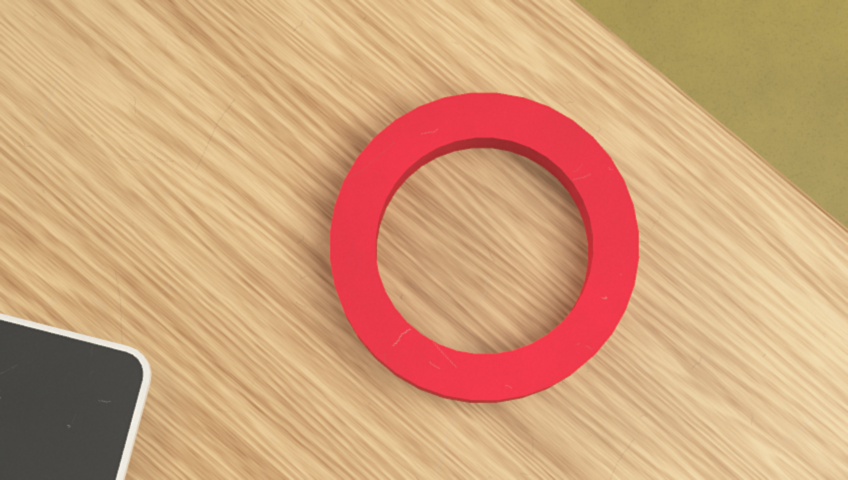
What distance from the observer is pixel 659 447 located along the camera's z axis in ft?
2.638

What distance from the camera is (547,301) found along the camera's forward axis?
810 mm

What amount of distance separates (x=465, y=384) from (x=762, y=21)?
97.6 cm

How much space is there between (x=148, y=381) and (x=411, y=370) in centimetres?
9.5

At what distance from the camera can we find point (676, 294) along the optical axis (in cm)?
81.0

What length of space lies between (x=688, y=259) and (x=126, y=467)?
8.40 inches

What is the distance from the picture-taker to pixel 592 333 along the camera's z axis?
0.784 m

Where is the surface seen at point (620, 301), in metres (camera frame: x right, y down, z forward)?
(0.068, 0.021, 0.786)

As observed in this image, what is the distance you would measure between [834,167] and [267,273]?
95.5 centimetres

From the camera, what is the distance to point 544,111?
793mm

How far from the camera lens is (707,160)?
816mm

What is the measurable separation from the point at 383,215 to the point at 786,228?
0.145 m

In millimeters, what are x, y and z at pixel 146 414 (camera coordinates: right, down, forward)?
(-99, 62, 804)

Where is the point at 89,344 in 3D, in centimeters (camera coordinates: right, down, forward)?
(-11.8, 3.7, 79.9)

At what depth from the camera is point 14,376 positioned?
2.617 ft

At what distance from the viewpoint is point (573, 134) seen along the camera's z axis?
0.792 m

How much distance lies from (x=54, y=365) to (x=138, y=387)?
1.21 inches

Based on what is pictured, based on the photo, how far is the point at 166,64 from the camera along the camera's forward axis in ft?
2.687
